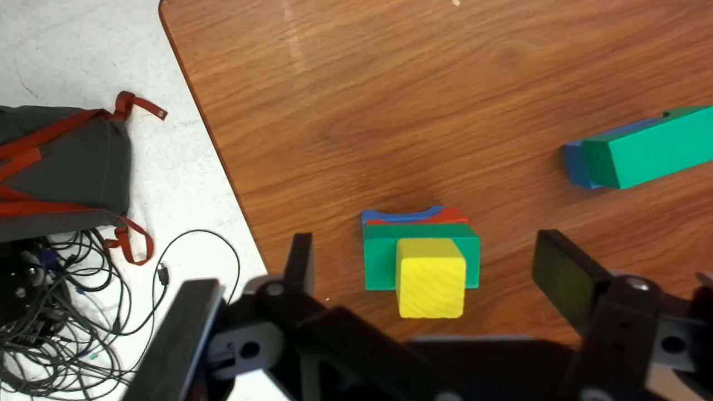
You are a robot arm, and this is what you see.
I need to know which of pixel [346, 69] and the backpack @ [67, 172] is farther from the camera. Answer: The backpack @ [67, 172] is the more distant one.
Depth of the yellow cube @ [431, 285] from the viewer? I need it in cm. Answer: Approximately 18.3 cm.
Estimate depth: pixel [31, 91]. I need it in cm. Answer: Around 103.3 cm.
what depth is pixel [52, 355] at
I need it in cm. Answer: Around 117.6 cm.
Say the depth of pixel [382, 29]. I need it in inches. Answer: Estimated at 10.8 in.
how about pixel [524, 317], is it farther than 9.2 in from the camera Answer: Yes
